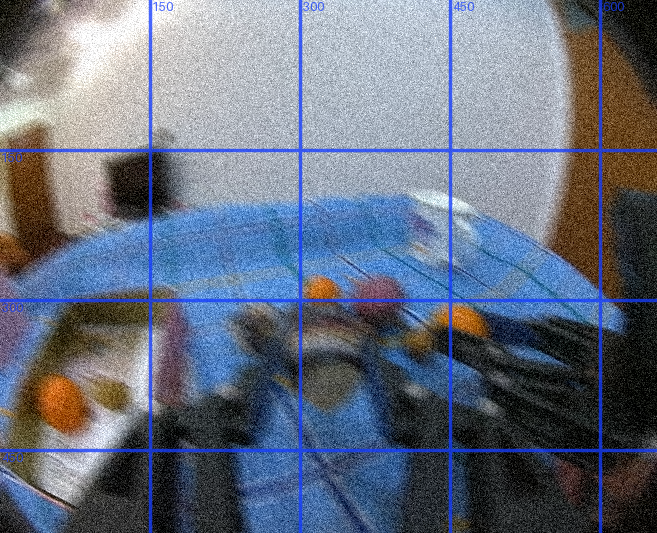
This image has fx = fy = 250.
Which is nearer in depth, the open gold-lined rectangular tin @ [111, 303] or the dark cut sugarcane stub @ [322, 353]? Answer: the dark cut sugarcane stub
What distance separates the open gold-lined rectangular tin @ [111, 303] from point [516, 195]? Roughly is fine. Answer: 1538 mm
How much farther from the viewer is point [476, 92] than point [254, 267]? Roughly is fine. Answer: 452 mm
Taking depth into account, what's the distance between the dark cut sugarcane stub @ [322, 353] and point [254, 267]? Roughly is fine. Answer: 240 mm
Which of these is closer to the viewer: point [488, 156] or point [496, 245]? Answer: point [496, 245]
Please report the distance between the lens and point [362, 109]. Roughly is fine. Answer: 1008 mm
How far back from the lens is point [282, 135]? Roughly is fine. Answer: 1165 mm
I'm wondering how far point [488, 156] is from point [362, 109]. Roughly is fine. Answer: 674 mm
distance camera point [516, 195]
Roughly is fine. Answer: 972 mm
